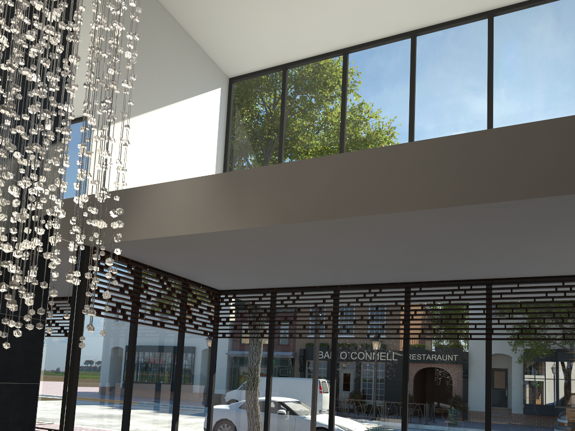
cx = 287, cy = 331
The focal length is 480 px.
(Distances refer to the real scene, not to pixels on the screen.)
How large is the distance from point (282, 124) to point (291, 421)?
3955 millimetres

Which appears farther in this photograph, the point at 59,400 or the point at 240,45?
the point at 240,45

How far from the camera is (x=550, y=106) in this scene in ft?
17.0

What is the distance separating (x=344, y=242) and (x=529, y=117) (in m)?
2.89

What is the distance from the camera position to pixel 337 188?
3562 mm

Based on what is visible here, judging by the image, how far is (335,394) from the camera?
5818mm

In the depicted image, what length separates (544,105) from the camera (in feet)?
17.0

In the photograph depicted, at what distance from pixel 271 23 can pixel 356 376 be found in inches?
174

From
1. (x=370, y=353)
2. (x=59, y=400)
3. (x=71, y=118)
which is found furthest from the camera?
(x=370, y=353)

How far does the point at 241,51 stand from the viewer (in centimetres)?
645

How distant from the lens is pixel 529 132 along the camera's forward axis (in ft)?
9.99

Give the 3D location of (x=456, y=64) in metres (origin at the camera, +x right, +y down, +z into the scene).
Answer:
(1.98, -3.12, 5.65)

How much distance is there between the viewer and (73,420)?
4479mm

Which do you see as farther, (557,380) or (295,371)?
(295,371)

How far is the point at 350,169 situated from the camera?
3.53 m

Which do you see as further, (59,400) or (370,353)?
(370,353)

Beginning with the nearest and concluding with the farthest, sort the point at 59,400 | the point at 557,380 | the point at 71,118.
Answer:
the point at 71,118 → the point at 59,400 → the point at 557,380

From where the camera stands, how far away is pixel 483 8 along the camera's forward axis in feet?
18.1

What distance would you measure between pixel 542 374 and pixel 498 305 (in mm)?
823

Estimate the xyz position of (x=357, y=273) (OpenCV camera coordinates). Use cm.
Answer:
(76, -63, 520)

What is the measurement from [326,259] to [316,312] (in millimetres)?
1376

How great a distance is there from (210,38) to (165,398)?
15.1 ft

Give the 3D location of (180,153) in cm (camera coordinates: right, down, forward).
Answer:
(-133, -221, 600)
